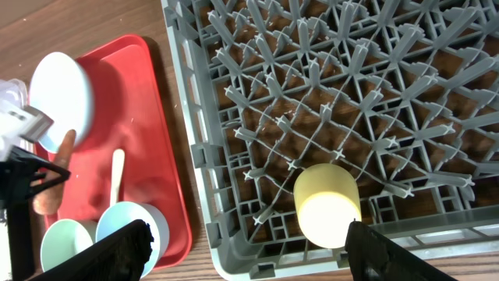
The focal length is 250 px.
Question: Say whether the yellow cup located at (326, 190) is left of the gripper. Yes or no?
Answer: no

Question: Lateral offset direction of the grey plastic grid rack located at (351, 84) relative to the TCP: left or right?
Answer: right

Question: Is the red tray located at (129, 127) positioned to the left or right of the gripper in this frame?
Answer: left

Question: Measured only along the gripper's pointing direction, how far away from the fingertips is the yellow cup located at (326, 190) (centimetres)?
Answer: approximately 11.9 centimetres

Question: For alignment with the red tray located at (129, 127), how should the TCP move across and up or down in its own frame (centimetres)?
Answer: left by 21.5 centimetres, then down by 9.7 centimetres

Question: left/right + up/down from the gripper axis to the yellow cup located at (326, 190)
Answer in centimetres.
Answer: right by 7.2 centimetres, then down by 6.7 centimetres

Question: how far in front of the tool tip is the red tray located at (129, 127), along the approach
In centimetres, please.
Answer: approximately 34.9 centimetres

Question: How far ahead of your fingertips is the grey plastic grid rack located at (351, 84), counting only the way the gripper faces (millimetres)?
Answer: approximately 278 millimetres

